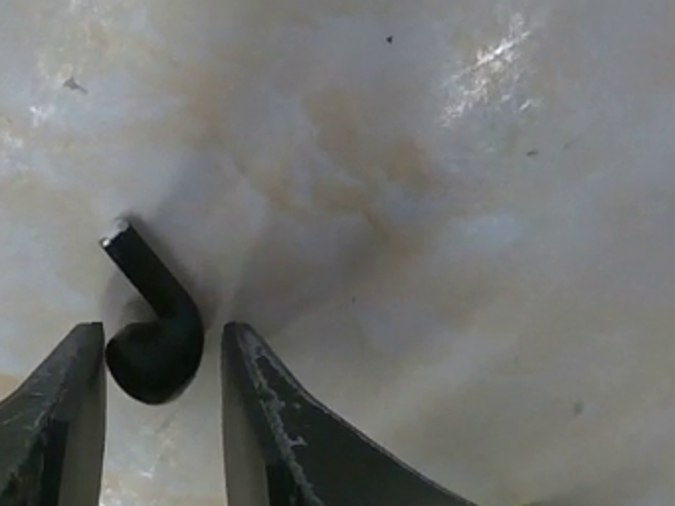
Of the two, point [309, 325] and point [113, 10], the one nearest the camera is point [113, 10].
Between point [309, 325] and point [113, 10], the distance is 6.3 cm.
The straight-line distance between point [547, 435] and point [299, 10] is 8.8 cm.
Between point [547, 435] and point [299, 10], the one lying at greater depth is point [547, 435].
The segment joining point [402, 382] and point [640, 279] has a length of 4.2 cm.
